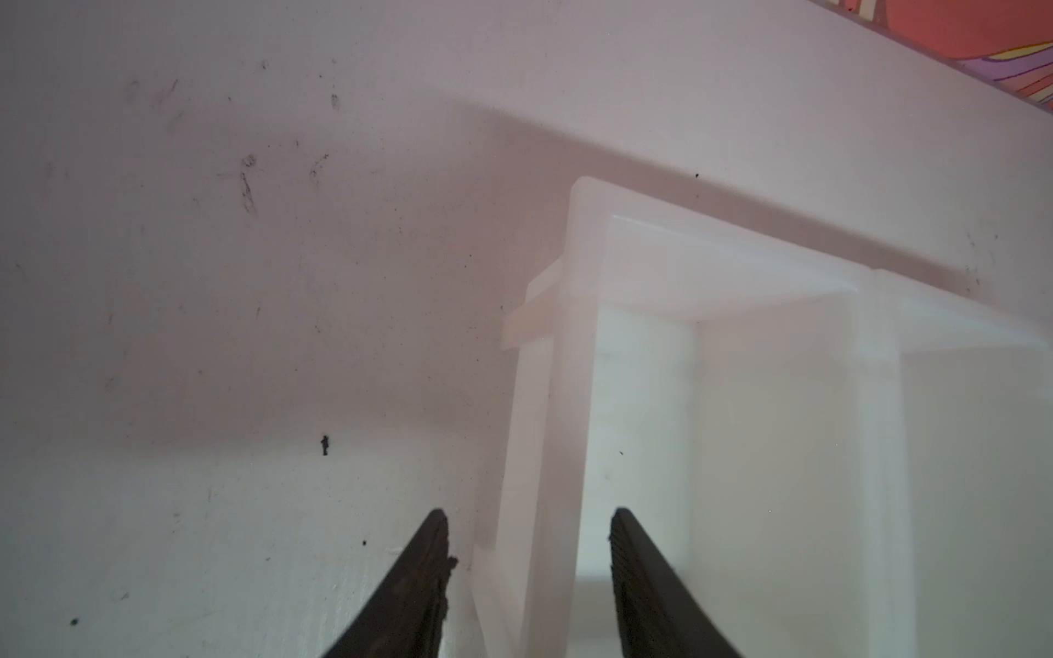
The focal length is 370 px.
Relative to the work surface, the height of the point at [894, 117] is 0.00 m.
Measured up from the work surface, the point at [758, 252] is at 0.07 m.
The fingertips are 0.07 m off the work surface.
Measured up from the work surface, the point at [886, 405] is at 0.07 m.
